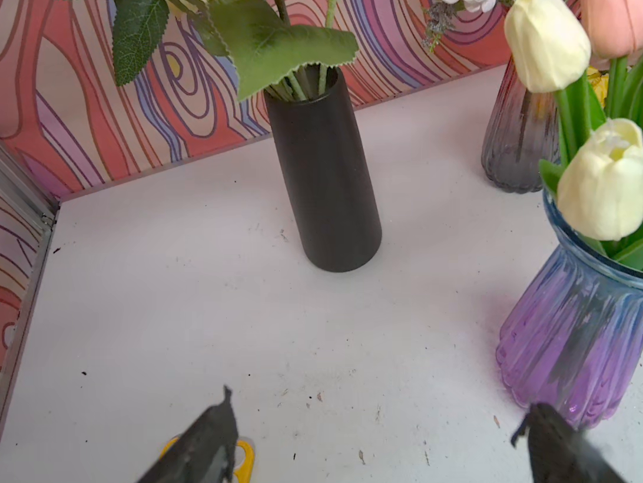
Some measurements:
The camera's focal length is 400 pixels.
**depth of pixel (x=295, y=378)
A. 0.187 m B. 0.410 m**
B.

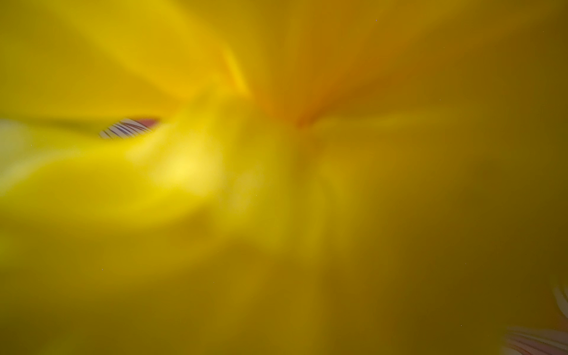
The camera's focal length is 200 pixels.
**depth of pixel (x=267, y=339)
A. 0.015 m B. 0.022 m C. 0.033 m D. 0.049 m**
C.

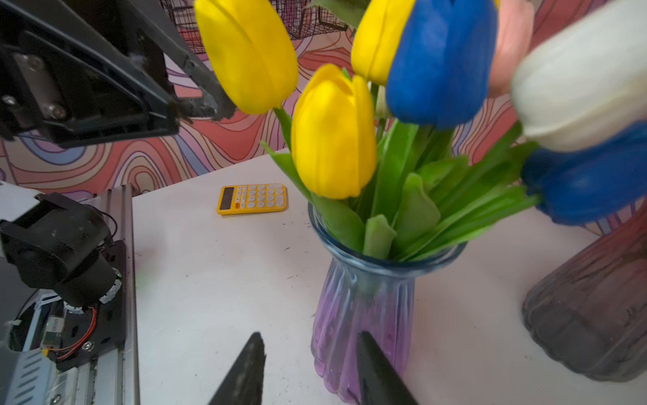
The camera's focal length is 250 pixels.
**depth of pixel (x=192, y=187)
A. 0.334 m B. 0.566 m**
B.

